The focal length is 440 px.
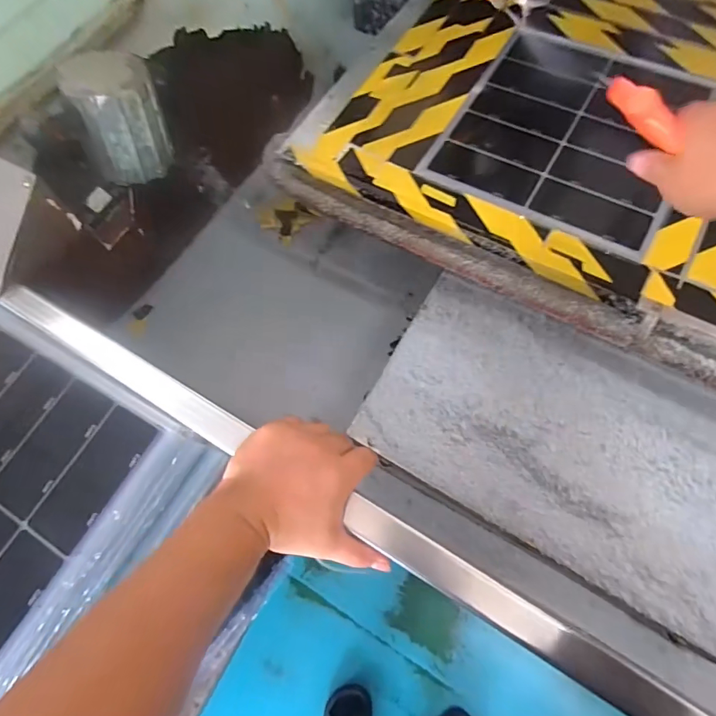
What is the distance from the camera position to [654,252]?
1.643 feet

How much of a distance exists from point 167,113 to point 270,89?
0.776 feet

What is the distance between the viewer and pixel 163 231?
0.752 m

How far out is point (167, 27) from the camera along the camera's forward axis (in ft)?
2.021

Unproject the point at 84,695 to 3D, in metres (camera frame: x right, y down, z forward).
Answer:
(-0.131, 0.162, 0.213)

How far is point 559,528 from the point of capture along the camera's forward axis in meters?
0.485

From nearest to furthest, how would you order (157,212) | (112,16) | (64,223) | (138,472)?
(138,472) < (64,223) < (112,16) < (157,212)

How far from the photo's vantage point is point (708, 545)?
0.471 metres

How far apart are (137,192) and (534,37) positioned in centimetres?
59.8

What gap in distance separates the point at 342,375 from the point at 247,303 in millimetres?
214

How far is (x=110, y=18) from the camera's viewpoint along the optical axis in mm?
528

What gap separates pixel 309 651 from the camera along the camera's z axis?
1145 mm

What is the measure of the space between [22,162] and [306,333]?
447 mm

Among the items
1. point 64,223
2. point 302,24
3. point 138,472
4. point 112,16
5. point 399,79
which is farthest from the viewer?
point 302,24

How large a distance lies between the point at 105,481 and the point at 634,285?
0.647 m

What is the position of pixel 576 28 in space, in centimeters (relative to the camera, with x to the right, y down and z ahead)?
(32.7, -49.2, 66.2)

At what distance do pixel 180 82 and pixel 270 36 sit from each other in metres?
0.226

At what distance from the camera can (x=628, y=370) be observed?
560mm

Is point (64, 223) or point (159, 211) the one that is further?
point (159, 211)

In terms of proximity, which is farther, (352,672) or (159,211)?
(352,672)

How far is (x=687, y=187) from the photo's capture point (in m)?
0.332

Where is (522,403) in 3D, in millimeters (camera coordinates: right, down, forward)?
(197, 54, 531)

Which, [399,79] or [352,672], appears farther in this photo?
[352,672]
